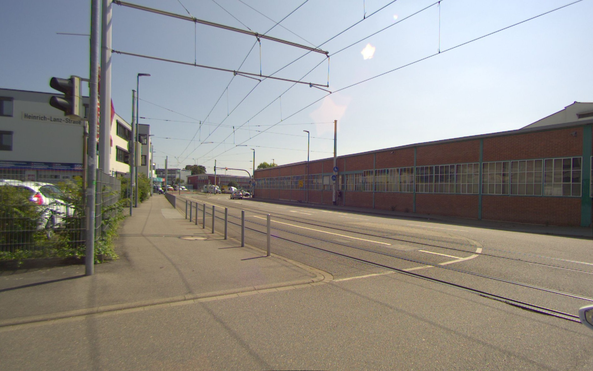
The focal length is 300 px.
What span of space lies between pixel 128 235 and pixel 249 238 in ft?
10.7

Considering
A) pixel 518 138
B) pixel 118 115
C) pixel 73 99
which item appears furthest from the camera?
pixel 118 115

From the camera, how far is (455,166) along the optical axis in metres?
21.4

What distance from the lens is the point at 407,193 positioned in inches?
968

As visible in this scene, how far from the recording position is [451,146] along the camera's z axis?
21.3 metres

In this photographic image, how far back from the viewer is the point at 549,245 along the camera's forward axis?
29.5 ft

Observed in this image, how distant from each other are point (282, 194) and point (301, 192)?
24.3 ft

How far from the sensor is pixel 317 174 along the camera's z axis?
41.7 metres

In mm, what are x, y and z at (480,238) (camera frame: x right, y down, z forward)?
(5830, 1575, 9754)

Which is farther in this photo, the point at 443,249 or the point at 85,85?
the point at 443,249

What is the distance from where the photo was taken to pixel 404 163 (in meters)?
24.9

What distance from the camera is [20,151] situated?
32.6m

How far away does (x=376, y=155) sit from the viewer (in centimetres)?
2823

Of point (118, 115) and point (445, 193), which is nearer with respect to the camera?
point (445, 193)

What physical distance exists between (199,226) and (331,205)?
20.9 metres

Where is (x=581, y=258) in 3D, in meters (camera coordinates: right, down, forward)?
(6.55, 1.57, 7.05)

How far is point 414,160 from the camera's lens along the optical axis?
23899mm

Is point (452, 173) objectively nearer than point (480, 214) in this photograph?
No

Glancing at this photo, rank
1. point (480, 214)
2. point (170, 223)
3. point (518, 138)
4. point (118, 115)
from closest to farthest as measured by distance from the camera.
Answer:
point (170, 223)
point (518, 138)
point (480, 214)
point (118, 115)

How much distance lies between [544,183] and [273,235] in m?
16.3

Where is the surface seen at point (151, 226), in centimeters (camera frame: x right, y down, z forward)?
(-504, 127, 1040)

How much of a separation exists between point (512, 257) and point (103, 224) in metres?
9.17

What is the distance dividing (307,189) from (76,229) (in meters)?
35.7
